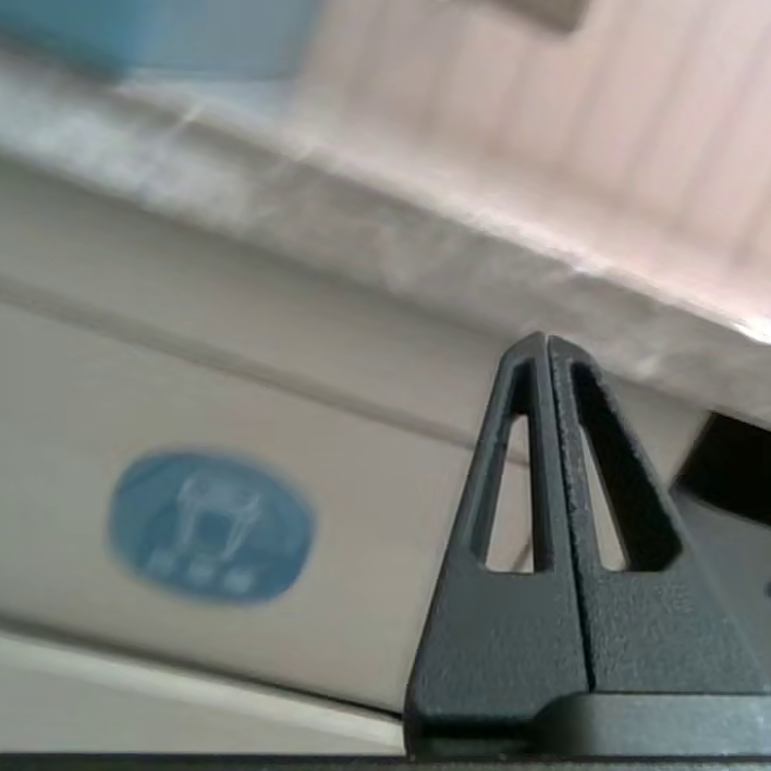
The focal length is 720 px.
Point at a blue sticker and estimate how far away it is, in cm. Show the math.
Pixel: (210, 524)
Endpoints: (112, 502), (309, 551)
Size in pixels = √((309 - 112)² + (551 - 502)²) = 203 px
Actual size ≈ 9.6 cm
Depth = focal length × actual size / size in pixels = 720 × 9.6 / 203 = 34.0 cm
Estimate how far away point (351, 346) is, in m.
0.31
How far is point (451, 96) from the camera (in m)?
0.73
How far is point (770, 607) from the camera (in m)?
0.48
